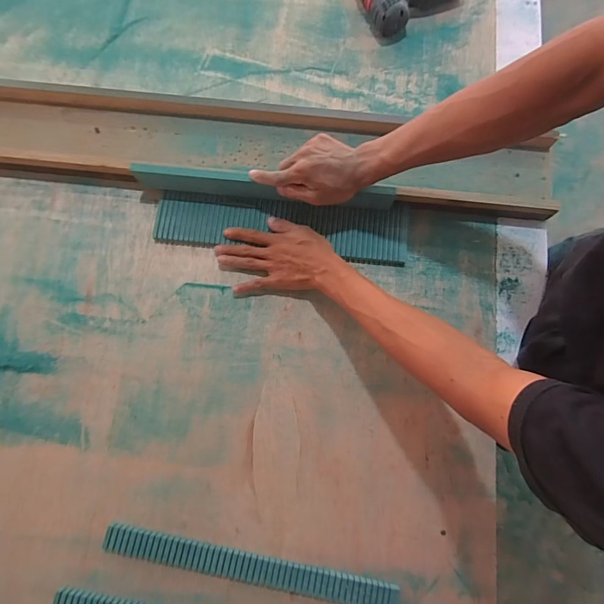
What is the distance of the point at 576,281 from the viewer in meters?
0.354

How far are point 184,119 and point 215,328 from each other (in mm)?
358

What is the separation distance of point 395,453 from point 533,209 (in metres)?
0.428

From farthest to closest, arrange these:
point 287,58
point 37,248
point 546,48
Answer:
point 287,58 > point 37,248 > point 546,48

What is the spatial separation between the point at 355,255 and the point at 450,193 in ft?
0.567

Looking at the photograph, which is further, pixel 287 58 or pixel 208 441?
pixel 287 58

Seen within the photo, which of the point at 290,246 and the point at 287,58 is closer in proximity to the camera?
the point at 290,246

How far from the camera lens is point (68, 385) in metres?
0.546

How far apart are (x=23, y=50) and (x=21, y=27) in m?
0.049

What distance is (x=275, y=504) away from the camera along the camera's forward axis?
1.632 ft

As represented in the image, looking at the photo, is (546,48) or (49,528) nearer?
(546,48)

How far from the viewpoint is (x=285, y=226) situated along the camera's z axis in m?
0.556

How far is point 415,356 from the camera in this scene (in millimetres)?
376

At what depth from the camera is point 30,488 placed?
0.513 meters

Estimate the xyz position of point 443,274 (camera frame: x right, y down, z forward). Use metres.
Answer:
(0.227, -0.044, 0.566)

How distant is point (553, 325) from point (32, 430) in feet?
2.399

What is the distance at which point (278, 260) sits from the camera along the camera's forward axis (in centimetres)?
54.4

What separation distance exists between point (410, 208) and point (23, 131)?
65.1cm

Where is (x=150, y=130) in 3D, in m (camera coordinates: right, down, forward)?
(-0.250, -0.284, 0.621)

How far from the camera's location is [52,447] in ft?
1.722

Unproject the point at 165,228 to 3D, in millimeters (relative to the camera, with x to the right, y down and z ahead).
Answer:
(-213, -115, 583)

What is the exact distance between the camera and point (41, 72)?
0.667m

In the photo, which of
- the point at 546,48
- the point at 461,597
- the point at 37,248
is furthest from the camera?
the point at 37,248
